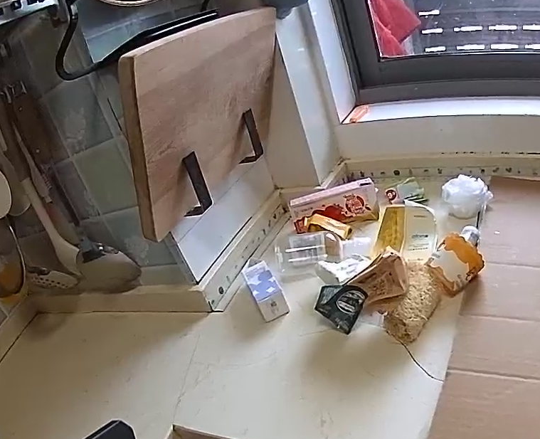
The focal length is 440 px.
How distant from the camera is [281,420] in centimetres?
40.3

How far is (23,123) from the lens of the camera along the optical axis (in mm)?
514

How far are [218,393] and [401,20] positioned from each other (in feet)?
2.459

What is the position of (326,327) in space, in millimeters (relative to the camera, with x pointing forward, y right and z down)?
(498, 65, 126)

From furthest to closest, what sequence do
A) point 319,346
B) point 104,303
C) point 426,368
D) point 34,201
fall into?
point 104,303
point 34,201
point 319,346
point 426,368

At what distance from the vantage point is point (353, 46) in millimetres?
845

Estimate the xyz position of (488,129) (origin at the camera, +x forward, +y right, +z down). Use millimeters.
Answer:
(662, 351, -169)

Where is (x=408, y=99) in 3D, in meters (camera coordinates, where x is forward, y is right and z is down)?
(0.805, 0.253, -0.243)

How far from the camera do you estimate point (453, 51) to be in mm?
771

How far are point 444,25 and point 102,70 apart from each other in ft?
2.056

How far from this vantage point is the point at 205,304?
603 mm

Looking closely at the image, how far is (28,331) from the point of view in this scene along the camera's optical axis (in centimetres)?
79.5

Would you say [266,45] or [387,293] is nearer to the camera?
[387,293]

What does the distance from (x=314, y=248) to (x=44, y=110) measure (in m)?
0.425

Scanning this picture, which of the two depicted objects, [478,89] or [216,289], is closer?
[216,289]

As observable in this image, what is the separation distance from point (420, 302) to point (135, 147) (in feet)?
1.115

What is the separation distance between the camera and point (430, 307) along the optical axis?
1.444 feet

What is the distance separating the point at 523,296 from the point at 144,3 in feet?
1.862

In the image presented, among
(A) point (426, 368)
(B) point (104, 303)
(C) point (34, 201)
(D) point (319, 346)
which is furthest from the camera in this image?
(B) point (104, 303)

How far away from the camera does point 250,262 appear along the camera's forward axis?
67.4cm

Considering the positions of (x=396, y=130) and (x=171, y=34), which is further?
(x=396, y=130)

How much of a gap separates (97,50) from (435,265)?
467 mm

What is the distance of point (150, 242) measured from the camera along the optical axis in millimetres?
594
